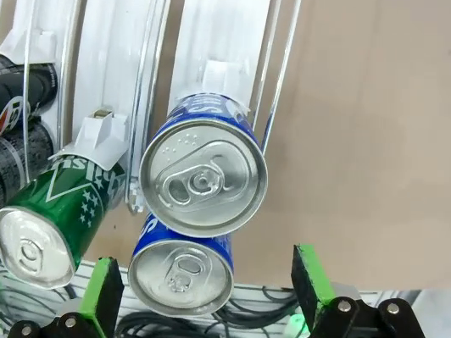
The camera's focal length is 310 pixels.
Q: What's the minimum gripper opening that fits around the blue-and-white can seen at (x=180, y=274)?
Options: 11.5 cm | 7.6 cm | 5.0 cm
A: 5.0 cm
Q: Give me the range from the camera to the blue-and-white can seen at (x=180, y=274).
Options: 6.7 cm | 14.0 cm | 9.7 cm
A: 14.0 cm
